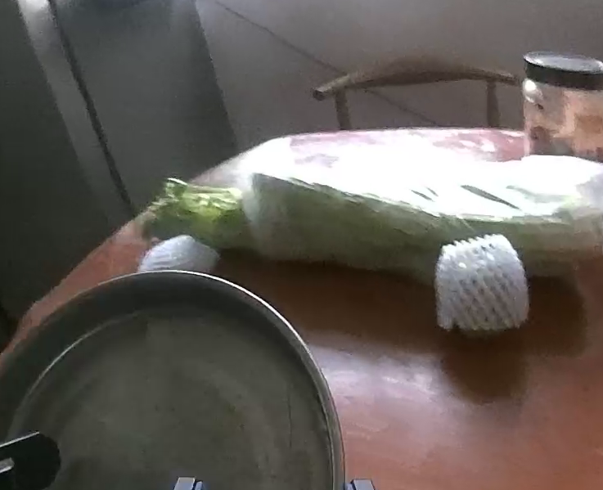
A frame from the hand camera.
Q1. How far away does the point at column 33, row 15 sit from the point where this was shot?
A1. 70.6 centimeters

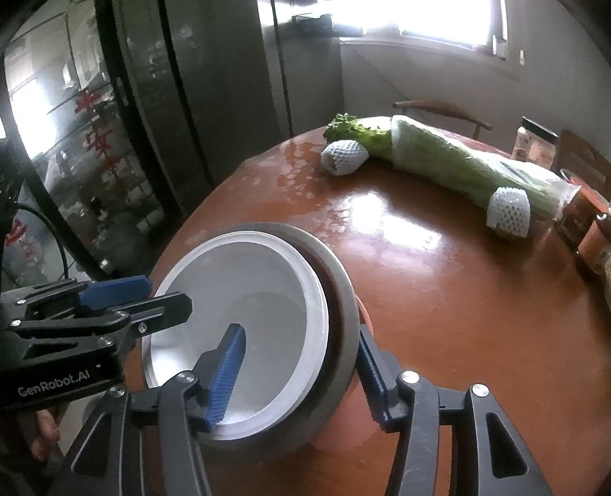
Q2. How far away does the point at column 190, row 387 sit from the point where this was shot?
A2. 6.4 centimeters

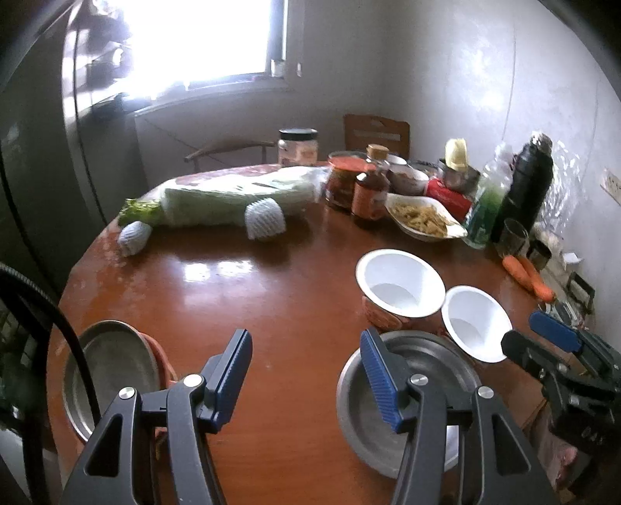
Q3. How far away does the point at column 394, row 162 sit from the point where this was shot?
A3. 60.9 centimeters

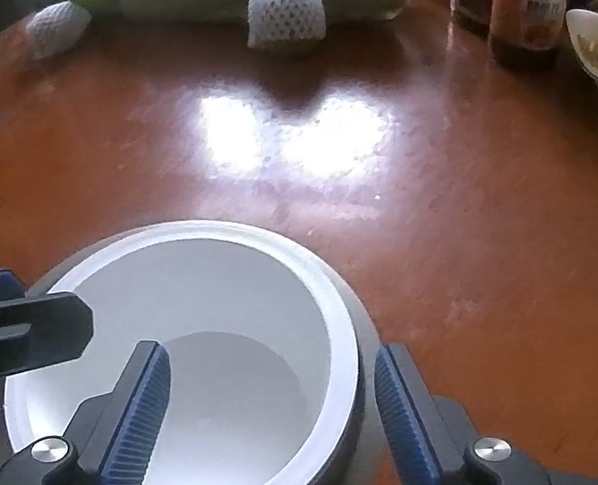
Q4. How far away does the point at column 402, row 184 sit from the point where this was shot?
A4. 27.4 centimeters

